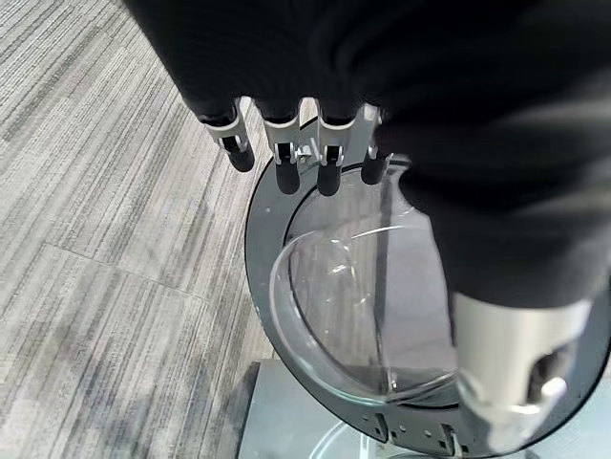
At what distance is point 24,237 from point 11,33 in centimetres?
33.3

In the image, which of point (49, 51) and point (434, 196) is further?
point (49, 51)

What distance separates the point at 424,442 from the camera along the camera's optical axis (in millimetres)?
362

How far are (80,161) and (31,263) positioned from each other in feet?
0.60

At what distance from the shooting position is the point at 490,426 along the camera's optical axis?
0.10 m

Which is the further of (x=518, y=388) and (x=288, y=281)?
(x=288, y=281)

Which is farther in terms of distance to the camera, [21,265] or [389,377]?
[21,265]

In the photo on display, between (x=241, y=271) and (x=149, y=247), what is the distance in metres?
0.21

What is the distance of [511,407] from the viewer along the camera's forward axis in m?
0.09

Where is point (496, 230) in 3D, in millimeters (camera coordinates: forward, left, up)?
(61, -37, 3)

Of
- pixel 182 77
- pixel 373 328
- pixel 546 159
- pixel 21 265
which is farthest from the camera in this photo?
pixel 21 265

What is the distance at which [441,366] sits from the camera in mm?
324

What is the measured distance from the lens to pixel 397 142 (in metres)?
0.07

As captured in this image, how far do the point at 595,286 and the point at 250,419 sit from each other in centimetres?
67.8

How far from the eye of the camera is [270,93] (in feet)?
0.25

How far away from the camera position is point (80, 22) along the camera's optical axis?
55.0 centimetres

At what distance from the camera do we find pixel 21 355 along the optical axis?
40.4 centimetres

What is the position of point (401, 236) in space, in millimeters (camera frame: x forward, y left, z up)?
(309, -92, 11)

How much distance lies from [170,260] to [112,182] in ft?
0.56

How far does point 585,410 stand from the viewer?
303mm

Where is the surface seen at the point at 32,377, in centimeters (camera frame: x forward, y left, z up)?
(40.8, 38.3, -17.8)

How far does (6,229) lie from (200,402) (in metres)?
0.42

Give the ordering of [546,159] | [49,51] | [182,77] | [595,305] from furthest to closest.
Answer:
1. [49,51]
2. [595,305]
3. [182,77]
4. [546,159]
